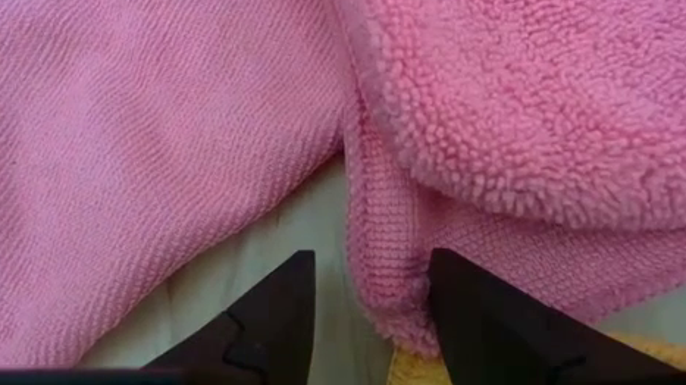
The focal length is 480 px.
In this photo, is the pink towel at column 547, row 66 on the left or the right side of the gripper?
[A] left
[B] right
B

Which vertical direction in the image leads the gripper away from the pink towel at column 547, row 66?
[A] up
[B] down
B

